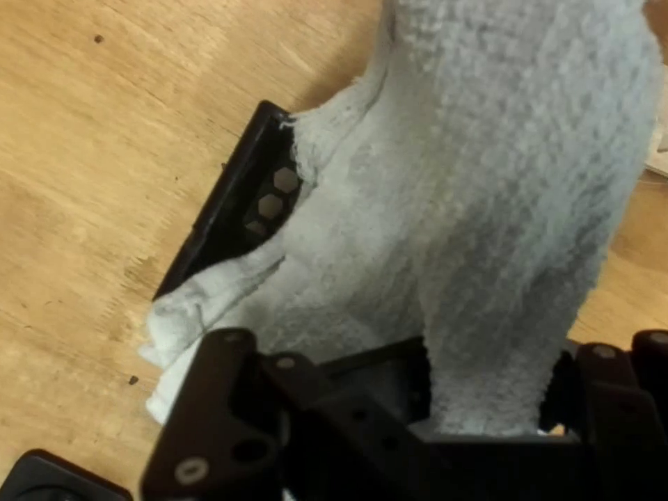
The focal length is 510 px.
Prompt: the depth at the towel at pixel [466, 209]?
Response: It's 11.5 cm away.

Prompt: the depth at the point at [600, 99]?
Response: It's 10.3 cm away.

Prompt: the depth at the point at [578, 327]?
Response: It's 33.5 cm away.

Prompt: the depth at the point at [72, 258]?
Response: It's 30.1 cm away.

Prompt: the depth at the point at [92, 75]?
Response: It's 28.2 cm away.

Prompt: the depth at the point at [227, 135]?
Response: It's 29.3 cm away.

